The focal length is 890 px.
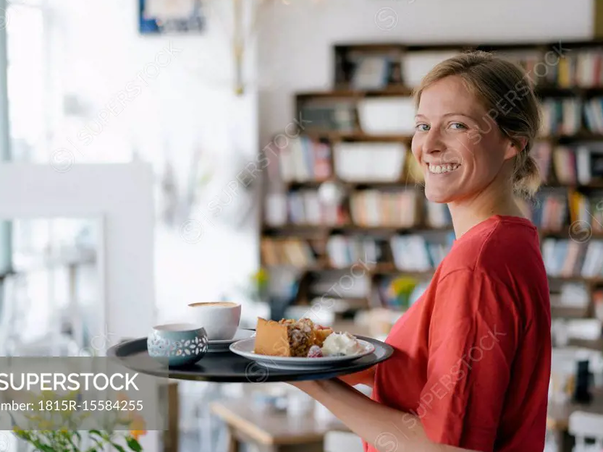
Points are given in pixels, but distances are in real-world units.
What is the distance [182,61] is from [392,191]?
67.5 inches

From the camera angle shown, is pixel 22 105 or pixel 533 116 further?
pixel 22 105

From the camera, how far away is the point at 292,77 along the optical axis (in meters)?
6.27

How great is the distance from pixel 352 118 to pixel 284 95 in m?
0.54

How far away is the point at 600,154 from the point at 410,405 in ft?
15.7

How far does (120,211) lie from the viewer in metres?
2.41

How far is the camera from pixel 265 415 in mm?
3853

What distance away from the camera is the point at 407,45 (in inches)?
234

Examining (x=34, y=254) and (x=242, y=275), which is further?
(x=242, y=275)

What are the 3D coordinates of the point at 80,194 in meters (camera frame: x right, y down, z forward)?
(-0.59, -0.09, 2.40)

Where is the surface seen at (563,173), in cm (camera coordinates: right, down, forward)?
(171, -35, 579)

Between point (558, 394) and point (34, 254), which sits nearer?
point (34, 254)

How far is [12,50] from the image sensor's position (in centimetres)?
539

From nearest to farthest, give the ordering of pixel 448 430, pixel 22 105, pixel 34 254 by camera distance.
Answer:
pixel 448 430 → pixel 34 254 → pixel 22 105

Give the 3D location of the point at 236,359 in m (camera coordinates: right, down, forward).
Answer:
(-0.12, 0.24, 1.60)

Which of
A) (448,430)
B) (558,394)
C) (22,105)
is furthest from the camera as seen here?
(22,105)

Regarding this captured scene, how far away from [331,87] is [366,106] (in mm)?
287

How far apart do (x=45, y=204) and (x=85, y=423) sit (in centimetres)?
62

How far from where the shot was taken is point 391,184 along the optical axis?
624cm

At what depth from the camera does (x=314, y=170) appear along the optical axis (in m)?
6.09

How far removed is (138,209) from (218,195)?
3652mm

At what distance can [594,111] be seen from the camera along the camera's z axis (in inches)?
224

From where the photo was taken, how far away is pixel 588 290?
5788 millimetres
